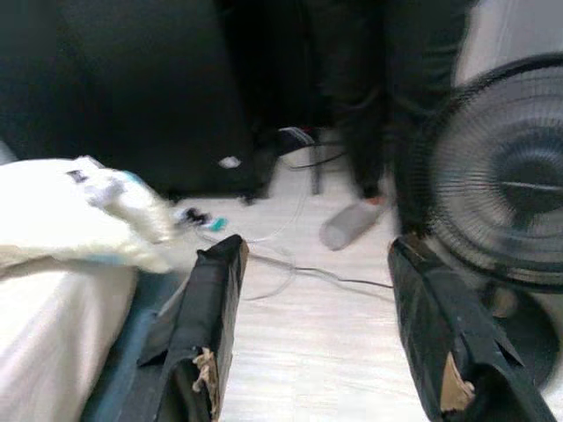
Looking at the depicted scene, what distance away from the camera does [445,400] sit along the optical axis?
68 millimetres

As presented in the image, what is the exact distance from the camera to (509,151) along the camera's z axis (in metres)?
0.503

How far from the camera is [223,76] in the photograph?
0.934 metres

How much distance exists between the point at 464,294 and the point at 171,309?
0.190ft

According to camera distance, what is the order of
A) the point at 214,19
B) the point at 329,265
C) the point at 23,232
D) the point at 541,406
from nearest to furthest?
1. the point at 541,406
2. the point at 23,232
3. the point at 214,19
4. the point at 329,265

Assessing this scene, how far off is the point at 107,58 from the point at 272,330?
0.832 metres

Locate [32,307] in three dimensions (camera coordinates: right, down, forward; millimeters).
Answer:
(-354, 144, 503)

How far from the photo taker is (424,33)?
0.643 m

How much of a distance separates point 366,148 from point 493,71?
461 mm

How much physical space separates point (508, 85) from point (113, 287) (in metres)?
0.697

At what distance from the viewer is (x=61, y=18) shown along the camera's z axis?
89.7 centimetres

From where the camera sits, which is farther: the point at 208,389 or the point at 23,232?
the point at 23,232

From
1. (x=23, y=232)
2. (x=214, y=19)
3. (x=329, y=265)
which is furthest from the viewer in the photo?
(x=329, y=265)

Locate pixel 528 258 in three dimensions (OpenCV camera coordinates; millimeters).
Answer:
(366, 79, 531)

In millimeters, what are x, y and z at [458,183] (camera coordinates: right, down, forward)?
(279, -36, 565)

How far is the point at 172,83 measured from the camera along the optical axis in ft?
3.174

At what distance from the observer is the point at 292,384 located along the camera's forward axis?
2.594ft

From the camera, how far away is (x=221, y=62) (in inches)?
35.96

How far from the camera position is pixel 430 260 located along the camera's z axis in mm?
84

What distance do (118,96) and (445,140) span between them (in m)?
0.886

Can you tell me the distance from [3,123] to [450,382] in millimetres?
1446

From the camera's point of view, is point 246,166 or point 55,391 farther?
point 246,166

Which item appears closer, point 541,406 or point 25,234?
point 541,406
